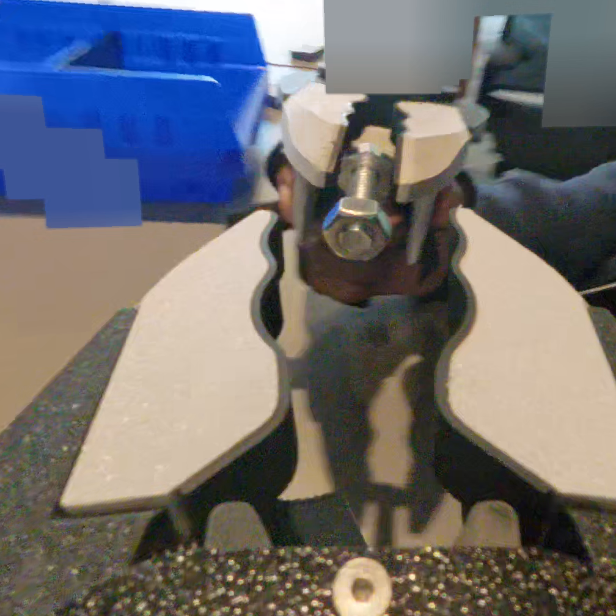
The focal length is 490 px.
Relative to the camera, the point at (305, 210) sits at a depth of 0.189 m.
Along the camera's viewing axis, the point at (168, 395) is 0.079 m out.
In this image, the depth of the point at (427, 471) is roughly 0.233 m.
Between the point at (286, 560) and the point at (276, 165), the more distant from the lens is the point at (276, 165).
As the crow flies, the point at (276, 165) to the point at (305, 210) is 0.035 m.
As the crow flies, the point at (286, 560) to the point at (26, 409) is 0.047 m.
